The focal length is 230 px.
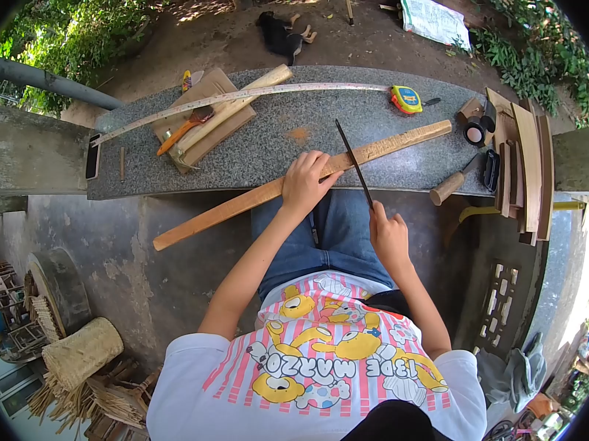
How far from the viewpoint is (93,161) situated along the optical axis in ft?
1.63

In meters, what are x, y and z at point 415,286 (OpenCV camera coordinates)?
(0.221, 0.119, 0.357)

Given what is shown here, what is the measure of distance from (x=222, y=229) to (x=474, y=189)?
1.05 m

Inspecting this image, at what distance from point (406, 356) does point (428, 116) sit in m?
0.50

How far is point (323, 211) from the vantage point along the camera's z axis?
22.29 inches

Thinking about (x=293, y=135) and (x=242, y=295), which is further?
(x=293, y=135)

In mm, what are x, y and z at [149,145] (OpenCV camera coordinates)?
(-386, -202, 487)

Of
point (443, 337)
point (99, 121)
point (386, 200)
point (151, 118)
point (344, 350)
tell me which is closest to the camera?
point (344, 350)

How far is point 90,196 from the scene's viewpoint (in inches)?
20.19

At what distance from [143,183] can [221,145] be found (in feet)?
0.80

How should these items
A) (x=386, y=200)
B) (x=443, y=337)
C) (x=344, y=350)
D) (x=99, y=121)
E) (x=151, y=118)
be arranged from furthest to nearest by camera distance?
(x=386, y=200) → (x=99, y=121) → (x=151, y=118) → (x=443, y=337) → (x=344, y=350)

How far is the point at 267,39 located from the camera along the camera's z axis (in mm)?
1327

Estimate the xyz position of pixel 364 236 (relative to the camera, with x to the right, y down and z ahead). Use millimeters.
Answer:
(162, 36, 508)

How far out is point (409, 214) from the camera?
1.03m

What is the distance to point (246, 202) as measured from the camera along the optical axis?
44.5cm

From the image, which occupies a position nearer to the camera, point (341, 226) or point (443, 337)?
point (443, 337)

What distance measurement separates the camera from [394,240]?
368 mm

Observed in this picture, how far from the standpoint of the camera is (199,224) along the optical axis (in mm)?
455

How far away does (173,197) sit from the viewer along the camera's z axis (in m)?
1.09

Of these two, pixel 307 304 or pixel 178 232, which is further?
pixel 178 232

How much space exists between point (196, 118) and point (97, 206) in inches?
56.38

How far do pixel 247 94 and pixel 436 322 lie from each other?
0.60m

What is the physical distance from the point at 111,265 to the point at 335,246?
1545mm
